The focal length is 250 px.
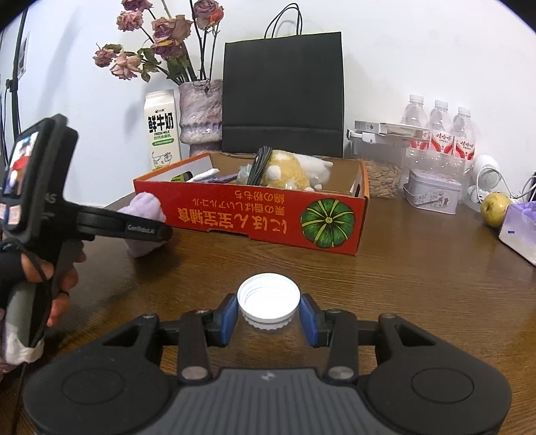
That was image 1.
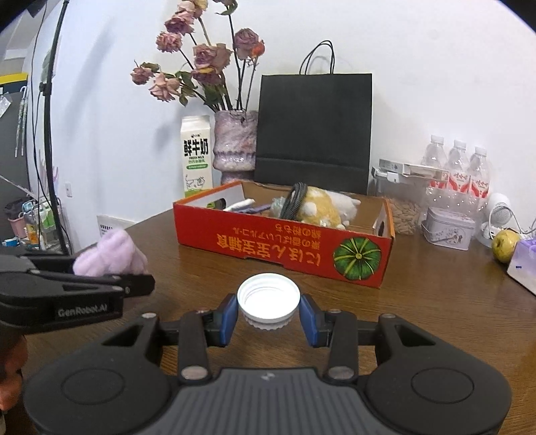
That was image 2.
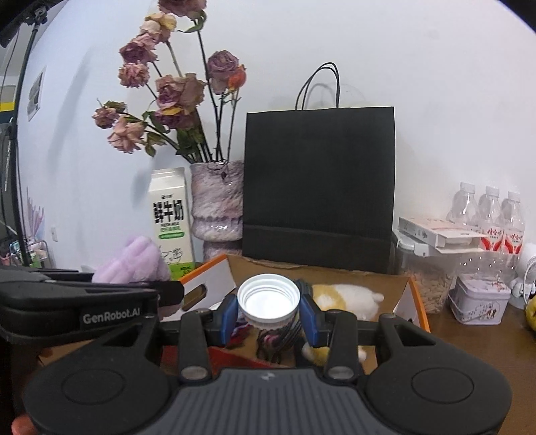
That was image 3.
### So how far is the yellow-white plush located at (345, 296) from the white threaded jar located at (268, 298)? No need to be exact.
15 cm

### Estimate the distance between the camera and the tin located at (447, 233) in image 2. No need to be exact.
40 cm

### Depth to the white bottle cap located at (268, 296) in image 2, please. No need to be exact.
14 cm

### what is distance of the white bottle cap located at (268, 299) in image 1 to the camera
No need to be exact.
14 cm

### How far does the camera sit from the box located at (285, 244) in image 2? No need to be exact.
32 cm

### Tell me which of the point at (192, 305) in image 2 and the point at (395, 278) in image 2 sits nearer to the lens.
the point at (192, 305) in image 2

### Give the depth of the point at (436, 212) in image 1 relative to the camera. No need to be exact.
40 cm

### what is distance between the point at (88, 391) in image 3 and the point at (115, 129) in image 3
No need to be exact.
44 cm

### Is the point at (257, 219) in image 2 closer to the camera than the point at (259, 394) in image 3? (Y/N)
N

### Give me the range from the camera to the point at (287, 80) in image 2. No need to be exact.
46 cm

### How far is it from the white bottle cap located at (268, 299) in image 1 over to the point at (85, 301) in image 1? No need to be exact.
20 cm

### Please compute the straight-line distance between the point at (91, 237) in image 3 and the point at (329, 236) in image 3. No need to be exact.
97 cm

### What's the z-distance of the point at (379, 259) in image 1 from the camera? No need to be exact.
27 cm

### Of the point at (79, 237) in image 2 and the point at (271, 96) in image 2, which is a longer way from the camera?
the point at (79, 237) in image 2

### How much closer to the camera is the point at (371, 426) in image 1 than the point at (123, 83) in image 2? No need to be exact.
69 cm

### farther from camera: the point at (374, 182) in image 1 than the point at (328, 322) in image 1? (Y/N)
Y

